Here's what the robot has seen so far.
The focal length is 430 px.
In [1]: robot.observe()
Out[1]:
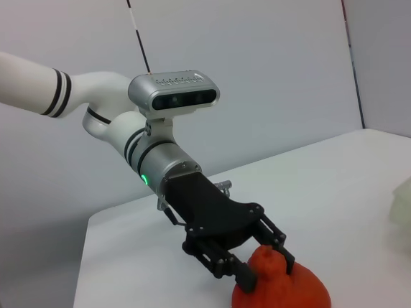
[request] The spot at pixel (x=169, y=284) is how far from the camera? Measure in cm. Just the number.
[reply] 51.4
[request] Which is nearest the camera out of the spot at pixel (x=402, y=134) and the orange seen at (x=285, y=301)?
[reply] orange seen at (x=285, y=301)
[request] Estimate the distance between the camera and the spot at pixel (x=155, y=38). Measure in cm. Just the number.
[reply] 82.1
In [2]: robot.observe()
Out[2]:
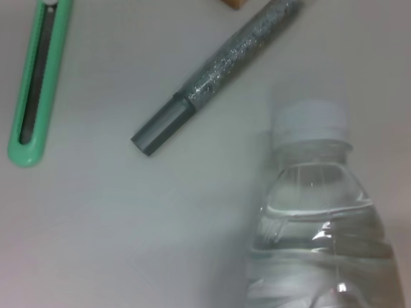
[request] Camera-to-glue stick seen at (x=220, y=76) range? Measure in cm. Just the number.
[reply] 21.2
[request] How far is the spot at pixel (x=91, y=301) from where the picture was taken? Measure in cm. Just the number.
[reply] 19.9
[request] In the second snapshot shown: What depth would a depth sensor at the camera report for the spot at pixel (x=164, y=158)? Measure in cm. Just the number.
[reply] 21.3
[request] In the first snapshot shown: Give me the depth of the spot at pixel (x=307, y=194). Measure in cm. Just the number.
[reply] 66.7
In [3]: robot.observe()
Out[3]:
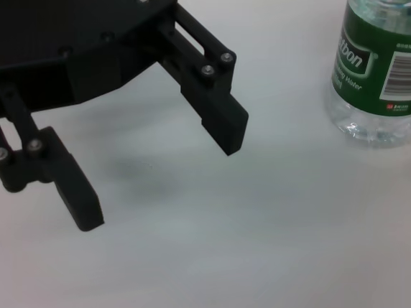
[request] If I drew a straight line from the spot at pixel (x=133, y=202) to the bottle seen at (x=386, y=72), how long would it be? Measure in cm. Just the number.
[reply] 15.6
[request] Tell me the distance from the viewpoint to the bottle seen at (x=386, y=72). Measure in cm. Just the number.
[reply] 22.6
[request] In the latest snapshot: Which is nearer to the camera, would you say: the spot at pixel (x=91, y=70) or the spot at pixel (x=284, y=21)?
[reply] spot at pixel (x=91, y=70)
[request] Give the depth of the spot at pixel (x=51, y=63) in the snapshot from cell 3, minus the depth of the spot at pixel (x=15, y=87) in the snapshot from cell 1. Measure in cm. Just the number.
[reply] -33.4
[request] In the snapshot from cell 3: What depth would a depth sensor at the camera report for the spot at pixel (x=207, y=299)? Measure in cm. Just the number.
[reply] 21.4
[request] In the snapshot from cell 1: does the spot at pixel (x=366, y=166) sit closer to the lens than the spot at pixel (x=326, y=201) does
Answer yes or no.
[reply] No.
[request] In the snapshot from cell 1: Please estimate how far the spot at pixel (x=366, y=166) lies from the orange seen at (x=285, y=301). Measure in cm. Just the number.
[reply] 42.0
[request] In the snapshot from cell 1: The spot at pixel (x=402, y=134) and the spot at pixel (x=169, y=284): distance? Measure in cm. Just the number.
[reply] 53.9
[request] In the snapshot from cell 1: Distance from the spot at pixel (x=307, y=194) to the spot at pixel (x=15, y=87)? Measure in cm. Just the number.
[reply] 43.0
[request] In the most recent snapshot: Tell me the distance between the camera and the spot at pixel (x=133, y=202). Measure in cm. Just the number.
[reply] 25.5
